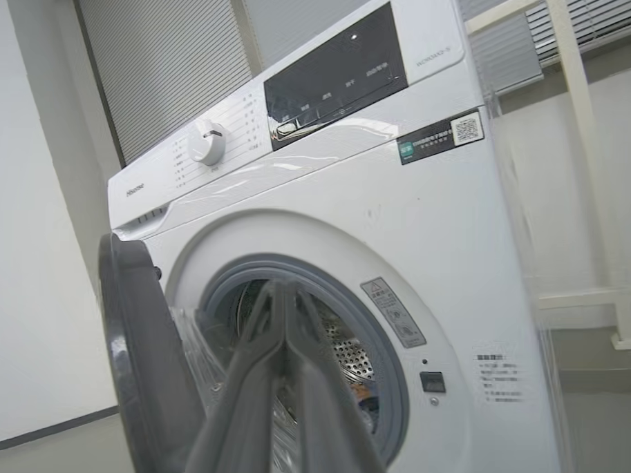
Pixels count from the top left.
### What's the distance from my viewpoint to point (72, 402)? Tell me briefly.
1.3 metres or so.

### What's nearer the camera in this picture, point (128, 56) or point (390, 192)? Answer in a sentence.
Point (390, 192) sits closer.

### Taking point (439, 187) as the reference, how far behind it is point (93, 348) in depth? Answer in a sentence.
It's 1.1 metres deeper.

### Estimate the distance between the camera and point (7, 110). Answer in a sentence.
That's 1.3 metres.

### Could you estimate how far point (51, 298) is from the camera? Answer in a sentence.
Its depth is about 1.3 metres.

